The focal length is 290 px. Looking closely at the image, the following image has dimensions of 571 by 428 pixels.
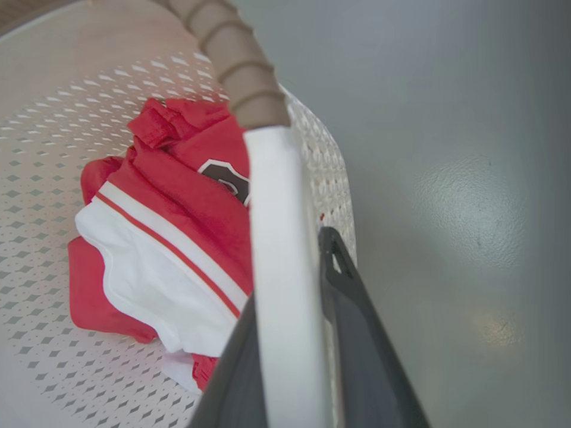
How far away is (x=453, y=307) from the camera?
220 mm

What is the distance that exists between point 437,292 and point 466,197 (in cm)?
7.7

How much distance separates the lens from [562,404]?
0.616ft

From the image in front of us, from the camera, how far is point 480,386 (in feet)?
0.69

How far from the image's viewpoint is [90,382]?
0.651 feet

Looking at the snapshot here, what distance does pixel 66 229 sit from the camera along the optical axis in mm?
237

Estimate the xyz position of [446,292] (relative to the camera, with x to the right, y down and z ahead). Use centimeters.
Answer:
(12.7, 6.2, 22.2)

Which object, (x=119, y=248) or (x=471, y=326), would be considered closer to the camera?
(x=119, y=248)

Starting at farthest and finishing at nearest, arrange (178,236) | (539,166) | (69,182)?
(69,182), (539,166), (178,236)

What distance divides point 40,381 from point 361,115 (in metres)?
0.30

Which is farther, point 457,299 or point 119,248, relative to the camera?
point 457,299

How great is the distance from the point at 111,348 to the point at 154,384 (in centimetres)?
4.6

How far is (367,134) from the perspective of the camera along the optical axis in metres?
0.24

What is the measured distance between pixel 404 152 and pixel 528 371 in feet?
0.60

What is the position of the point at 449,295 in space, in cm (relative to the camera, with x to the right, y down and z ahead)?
(12.8, 6.4, 22.1)

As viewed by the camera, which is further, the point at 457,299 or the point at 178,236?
the point at 457,299

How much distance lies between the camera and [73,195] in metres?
0.24

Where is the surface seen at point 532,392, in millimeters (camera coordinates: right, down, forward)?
(178, 129, 196)

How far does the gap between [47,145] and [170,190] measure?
0.13 m

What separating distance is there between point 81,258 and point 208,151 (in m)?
0.13

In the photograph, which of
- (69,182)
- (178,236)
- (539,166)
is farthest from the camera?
(69,182)

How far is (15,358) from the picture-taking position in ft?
0.65

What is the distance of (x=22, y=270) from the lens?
217 millimetres
